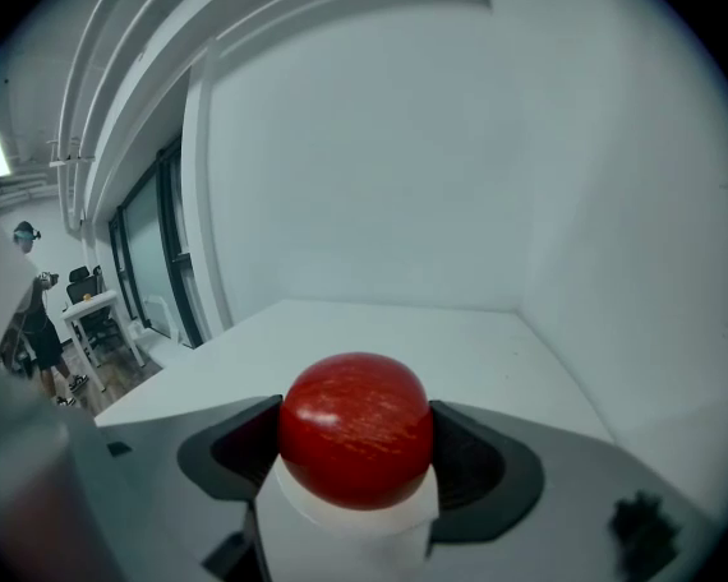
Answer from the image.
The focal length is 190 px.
What's the distance from my viewpoint to the surface at (299, 456)?
A: 2.0 in B: 2.8 in
B
How far does the surface at (291, 407) lie from the point of view of this shot?
A: 2.0 in B: 3.2 in C: 5.1 in
B
What is the depth value of the apple at (354, 428)?
A: 8.7 in B: 4.9 in C: 2.8 in
C
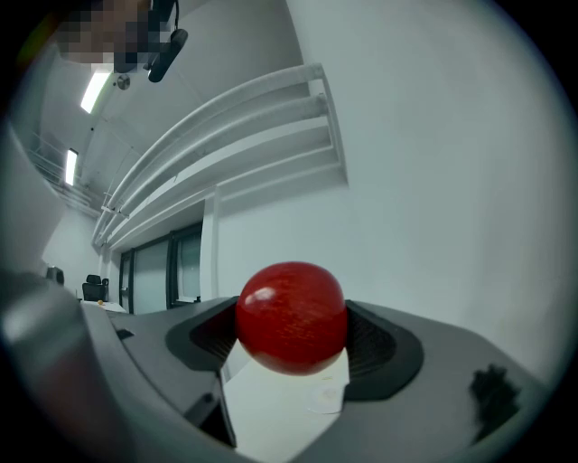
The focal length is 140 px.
What's the distance from my viewpoint to the apple at (292, 316)?
A: 6.1 in B: 2.5 in C: 3.9 in
B
How far does the surface at (309, 251) lie from the point of view of this shot?
A: 27.1 in B: 18.0 in C: 12.0 in
A
What is the depth value of the surface at (199, 176)?
A: 293.8 in B: 151.4 in C: 40.2 in D: 78.0 in
C
